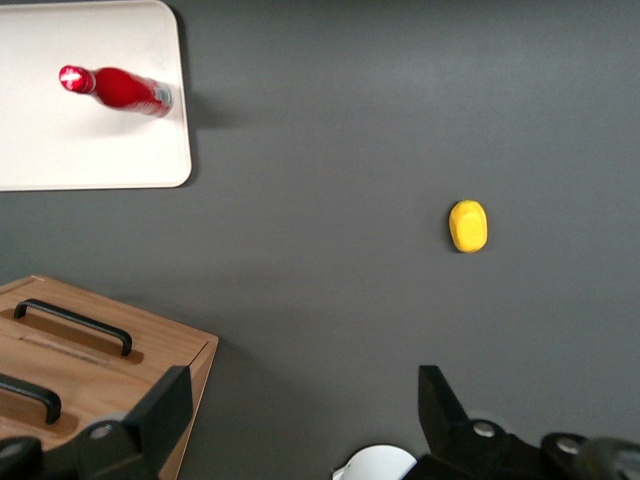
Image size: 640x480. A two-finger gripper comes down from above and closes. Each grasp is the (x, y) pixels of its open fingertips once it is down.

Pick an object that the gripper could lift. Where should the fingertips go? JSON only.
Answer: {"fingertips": [[440, 222], [490, 223]]}

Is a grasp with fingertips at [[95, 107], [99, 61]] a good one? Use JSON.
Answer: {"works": true}

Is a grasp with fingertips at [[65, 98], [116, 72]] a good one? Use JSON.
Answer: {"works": true}

